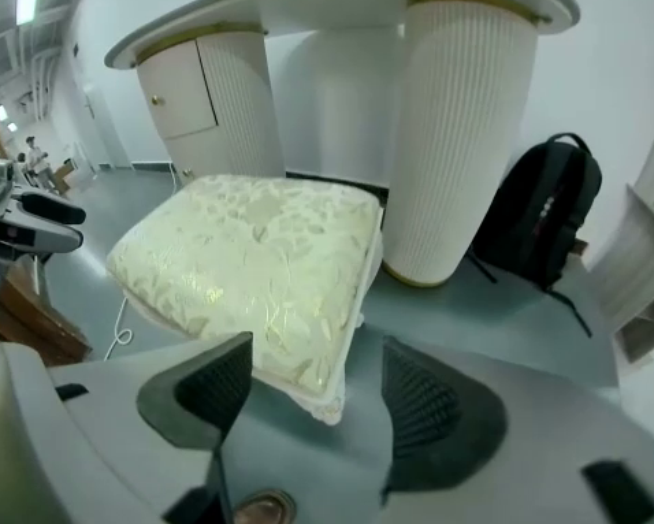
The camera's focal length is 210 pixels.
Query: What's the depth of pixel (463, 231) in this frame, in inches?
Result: 18.0 in
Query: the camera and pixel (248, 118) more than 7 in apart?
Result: yes
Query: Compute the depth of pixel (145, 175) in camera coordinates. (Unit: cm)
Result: 147.4 cm
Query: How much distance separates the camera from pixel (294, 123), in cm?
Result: 80.2 cm
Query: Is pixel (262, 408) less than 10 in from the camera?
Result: no
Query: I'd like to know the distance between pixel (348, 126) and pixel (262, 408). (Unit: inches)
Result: 40.2 in
